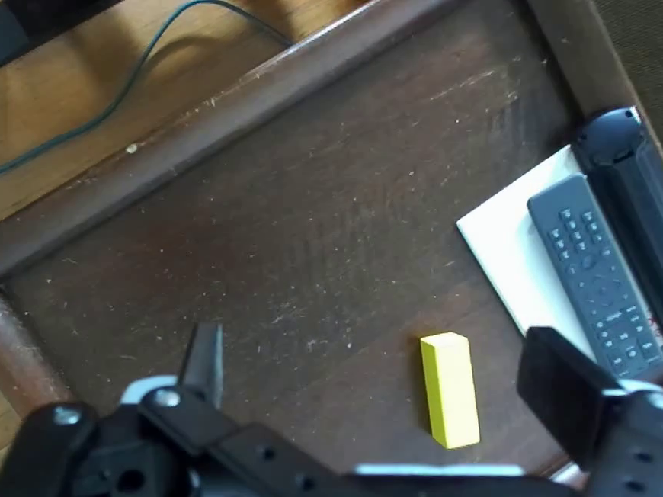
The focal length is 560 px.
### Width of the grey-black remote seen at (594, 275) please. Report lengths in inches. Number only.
1.9

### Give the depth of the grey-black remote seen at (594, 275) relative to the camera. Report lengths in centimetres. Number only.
42.6

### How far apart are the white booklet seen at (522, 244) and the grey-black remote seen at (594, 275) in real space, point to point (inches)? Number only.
2.2

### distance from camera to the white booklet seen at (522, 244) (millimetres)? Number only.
442

